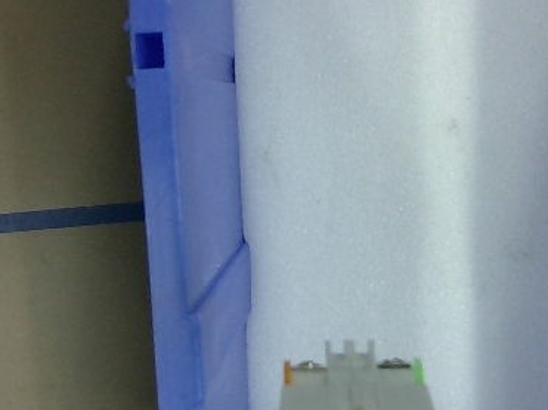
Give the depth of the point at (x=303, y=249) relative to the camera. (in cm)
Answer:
34.3 cm
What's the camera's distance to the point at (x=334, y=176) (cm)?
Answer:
33.7 cm
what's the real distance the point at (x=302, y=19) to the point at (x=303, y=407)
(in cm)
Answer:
22.4 cm
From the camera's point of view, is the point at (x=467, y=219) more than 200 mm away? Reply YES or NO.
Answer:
YES
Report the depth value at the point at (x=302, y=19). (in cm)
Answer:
32.8 cm
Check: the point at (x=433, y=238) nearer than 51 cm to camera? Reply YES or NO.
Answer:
YES
